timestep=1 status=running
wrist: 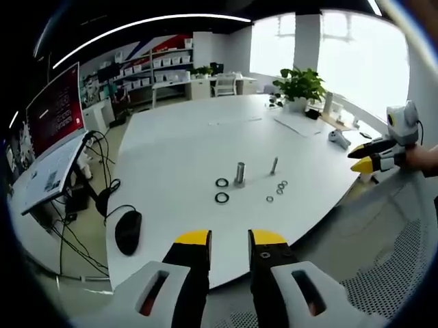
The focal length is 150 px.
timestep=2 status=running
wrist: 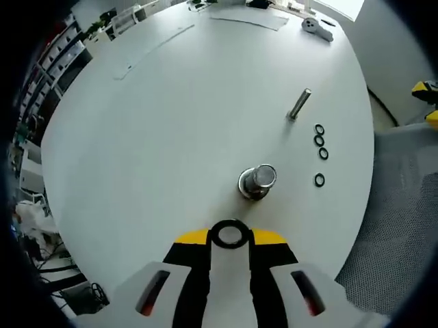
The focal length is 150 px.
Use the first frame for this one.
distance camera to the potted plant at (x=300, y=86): 825 millimetres.
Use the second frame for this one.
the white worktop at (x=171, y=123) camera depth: 195 millimetres.
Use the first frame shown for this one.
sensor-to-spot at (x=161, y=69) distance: 3996 millimetres.
